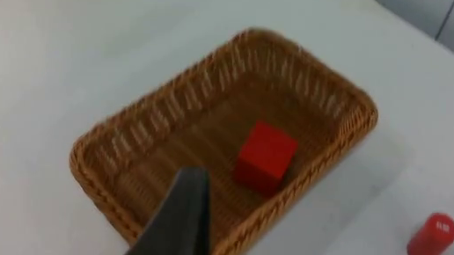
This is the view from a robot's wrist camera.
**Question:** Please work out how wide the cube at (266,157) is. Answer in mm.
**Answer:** 50 mm or so.

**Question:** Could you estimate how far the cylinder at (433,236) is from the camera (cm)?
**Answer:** Approximately 50.3 cm.

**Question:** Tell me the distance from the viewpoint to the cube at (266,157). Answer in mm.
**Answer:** Around 539 mm.

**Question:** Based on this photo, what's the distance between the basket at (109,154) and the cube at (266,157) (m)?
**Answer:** They're about 0.165 m apart.

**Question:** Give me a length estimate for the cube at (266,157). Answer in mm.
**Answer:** About 71 mm, I think.

